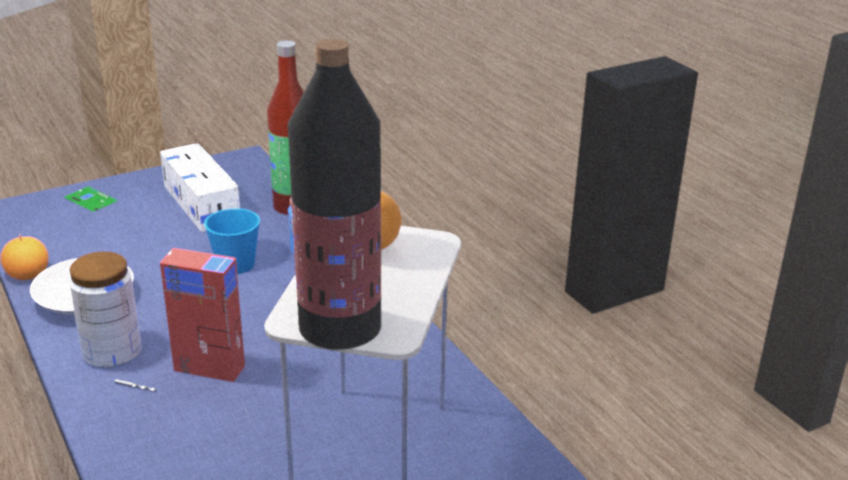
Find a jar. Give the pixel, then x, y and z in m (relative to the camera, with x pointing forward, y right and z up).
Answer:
(104, 309), at (1.405, -0.428, -0.093)

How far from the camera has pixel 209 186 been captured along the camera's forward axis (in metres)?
1.78

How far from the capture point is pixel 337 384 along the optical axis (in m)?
1.44

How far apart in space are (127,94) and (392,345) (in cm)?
234.2

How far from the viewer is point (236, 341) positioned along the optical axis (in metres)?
1.42

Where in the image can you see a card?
[90,199]

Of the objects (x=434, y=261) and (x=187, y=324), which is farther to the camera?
(x=187, y=324)

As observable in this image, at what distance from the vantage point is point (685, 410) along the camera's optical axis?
94.35 inches

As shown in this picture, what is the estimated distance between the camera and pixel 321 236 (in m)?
1.01

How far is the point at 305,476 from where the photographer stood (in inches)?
50.37

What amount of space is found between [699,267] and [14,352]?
181.7cm

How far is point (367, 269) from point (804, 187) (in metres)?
1.42

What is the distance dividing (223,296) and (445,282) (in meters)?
0.34

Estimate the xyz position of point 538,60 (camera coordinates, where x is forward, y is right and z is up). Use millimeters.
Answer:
(4316, 471, 738)

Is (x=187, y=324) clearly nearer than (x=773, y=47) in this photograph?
Yes

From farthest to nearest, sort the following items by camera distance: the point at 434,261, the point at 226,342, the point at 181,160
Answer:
the point at 181,160 → the point at 226,342 → the point at 434,261

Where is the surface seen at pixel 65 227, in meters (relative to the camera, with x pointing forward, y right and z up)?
(1.792, -0.612, 0.021)

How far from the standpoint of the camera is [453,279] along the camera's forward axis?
9.383 feet

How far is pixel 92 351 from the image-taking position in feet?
4.72
